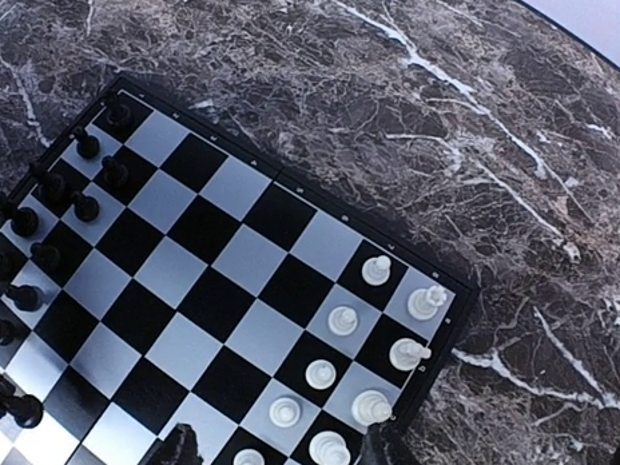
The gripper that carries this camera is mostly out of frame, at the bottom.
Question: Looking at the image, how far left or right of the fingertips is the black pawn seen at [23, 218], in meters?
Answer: Left by 0.160 m

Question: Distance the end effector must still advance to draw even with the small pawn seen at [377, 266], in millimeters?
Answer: 150 mm

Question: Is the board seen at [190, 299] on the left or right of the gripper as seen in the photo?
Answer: Left

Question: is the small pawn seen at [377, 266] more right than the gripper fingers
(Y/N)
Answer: Y

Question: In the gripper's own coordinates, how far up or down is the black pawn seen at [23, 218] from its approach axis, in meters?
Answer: Down by 0.025 m

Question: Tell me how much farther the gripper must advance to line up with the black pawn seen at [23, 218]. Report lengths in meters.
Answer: 0.164 m

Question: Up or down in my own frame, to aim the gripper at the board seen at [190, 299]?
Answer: Down

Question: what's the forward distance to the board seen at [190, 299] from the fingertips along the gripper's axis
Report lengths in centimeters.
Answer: 14.0 cm

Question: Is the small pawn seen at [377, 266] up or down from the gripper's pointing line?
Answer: Down

